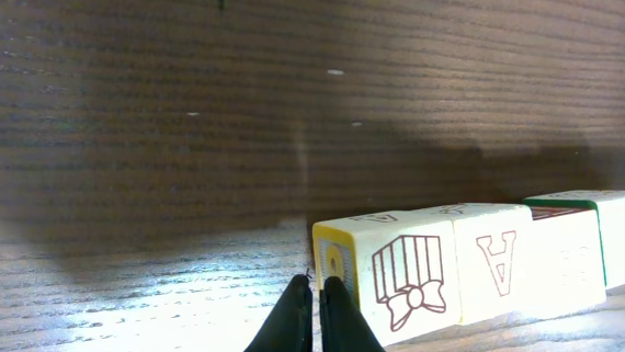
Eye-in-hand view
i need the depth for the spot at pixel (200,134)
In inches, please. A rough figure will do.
Close to 4 inches.
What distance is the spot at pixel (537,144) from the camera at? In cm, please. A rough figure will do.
15 centimeters, roughly.
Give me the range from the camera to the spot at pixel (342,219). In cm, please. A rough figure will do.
Around 12 centimeters.
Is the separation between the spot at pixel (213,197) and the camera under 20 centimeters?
yes
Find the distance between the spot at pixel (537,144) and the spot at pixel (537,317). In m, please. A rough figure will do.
About 0.09 meters.
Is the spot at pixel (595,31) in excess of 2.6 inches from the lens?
yes
